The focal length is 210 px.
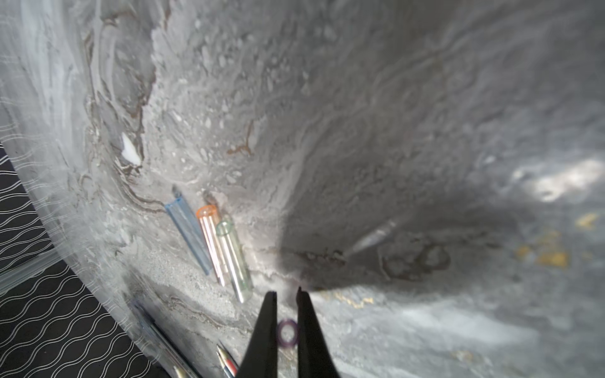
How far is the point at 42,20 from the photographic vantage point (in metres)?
0.12

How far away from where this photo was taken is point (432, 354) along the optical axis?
79mm

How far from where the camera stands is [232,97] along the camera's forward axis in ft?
0.25

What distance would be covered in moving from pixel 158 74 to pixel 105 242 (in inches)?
11.17

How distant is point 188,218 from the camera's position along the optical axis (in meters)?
0.13

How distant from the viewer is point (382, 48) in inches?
1.92

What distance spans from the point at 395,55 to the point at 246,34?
0.04 meters

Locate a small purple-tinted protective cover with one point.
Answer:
[287, 333]

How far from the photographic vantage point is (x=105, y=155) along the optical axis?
0.509 ft

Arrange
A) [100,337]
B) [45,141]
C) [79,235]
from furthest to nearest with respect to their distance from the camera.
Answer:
[100,337], [79,235], [45,141]

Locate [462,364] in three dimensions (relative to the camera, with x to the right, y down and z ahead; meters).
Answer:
(0.060, 0.059, 0.074)

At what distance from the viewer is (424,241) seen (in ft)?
0.21

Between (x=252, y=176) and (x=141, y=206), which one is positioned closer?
(x=252, y=176)

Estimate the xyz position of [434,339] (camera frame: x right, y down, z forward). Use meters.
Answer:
(0.051, 0.052, 0.076)

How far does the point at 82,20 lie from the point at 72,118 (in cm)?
9.0

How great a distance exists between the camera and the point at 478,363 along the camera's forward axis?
0.232 ft

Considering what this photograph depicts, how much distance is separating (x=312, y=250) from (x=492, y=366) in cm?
6.7

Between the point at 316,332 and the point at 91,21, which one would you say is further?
the point at 91,21
